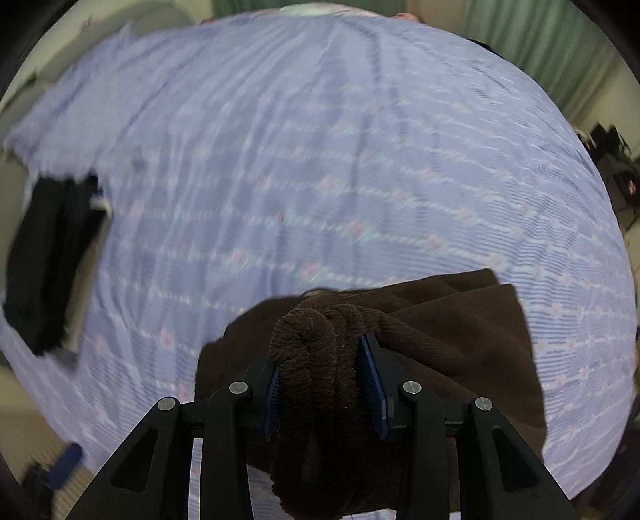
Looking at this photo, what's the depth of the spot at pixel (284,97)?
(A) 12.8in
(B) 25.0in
A
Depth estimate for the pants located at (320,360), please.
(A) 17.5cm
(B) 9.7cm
B
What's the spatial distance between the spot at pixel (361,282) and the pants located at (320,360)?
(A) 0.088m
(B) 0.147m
B
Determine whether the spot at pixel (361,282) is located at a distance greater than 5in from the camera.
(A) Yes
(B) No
A
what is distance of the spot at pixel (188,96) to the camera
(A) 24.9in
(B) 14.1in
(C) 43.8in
B
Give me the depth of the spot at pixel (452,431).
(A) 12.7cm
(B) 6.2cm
B
